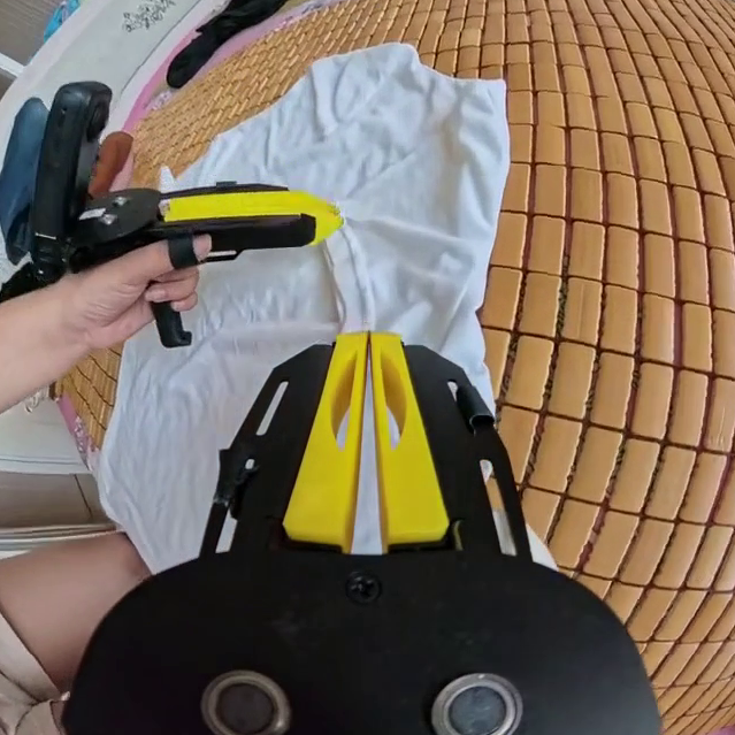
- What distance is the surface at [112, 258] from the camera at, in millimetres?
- 139 millimetres
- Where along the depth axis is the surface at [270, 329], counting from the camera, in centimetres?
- 25.3 centimetres
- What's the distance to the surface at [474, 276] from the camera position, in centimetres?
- 18.0 centimetres
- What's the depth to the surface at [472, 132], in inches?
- 7.4 inches
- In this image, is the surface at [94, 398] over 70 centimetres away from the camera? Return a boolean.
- False
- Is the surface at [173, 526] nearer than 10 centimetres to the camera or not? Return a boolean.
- False
